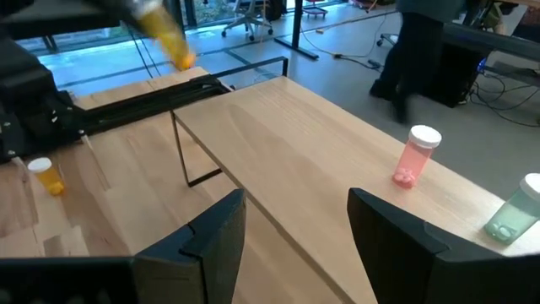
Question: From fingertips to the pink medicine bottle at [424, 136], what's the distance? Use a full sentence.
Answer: The Euclidean distance from the gripper fingertips to the pink medicine bottle at [424, 136] is 18.7 centimeters.

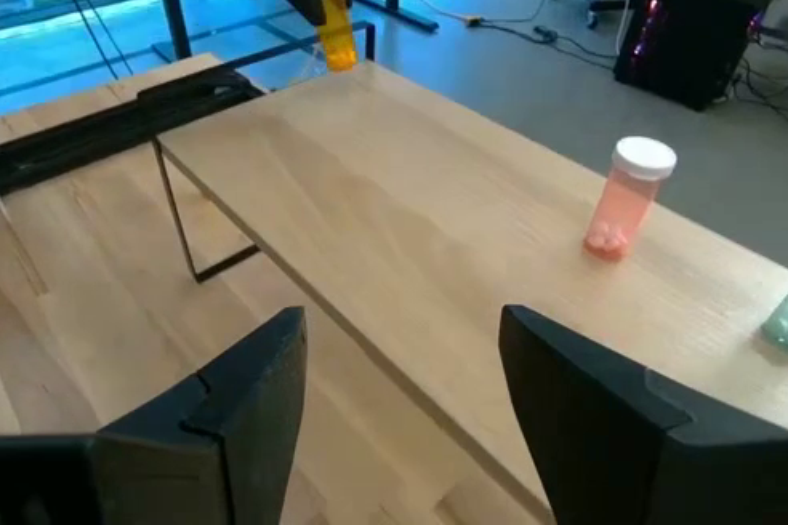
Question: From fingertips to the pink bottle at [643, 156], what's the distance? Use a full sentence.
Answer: The Euclidean distance from the gripper fingertips to the pink bottle at [643, 156] is 18.5 centimeters.

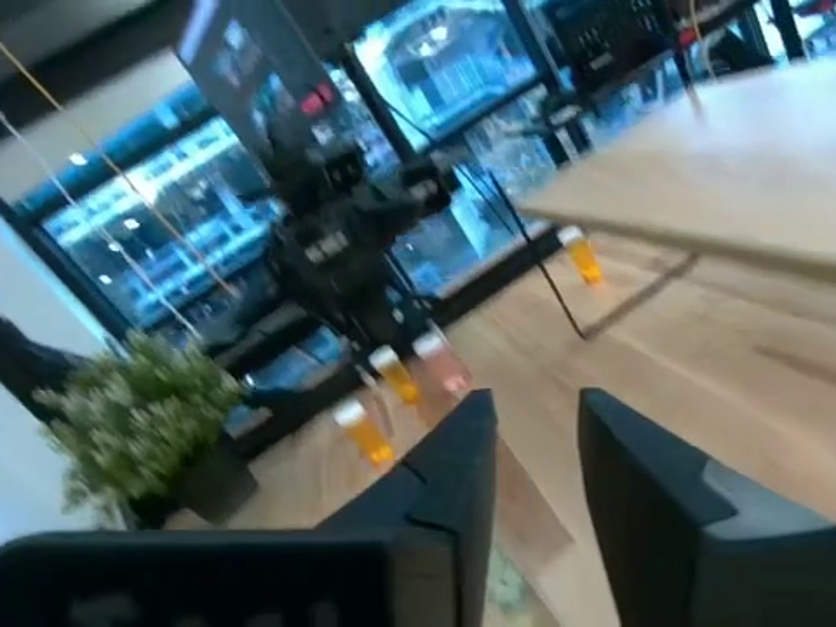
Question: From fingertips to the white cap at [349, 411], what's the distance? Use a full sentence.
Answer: The Euclidean distance from the gripper fingertips to the white cap at [349, 411] is 44.1 centimeters.

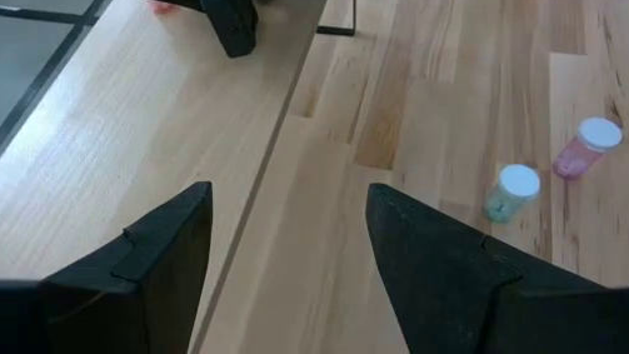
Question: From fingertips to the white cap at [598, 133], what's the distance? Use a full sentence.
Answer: The Euclidean distance from the gripper fingertips to the white cap at [598, 133] is 30.8 centimeters.

